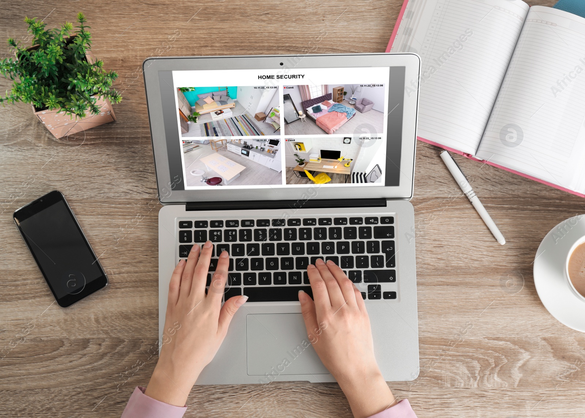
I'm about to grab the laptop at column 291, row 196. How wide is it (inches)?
12.4 inches.
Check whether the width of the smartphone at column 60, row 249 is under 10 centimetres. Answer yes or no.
Yes.
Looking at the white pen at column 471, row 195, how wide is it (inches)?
0.4 inches.
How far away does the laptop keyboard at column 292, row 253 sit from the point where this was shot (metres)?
0.567 metres.
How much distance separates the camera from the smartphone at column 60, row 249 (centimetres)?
58.3 centimetres.
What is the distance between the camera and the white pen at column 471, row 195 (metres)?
0.601 metres.
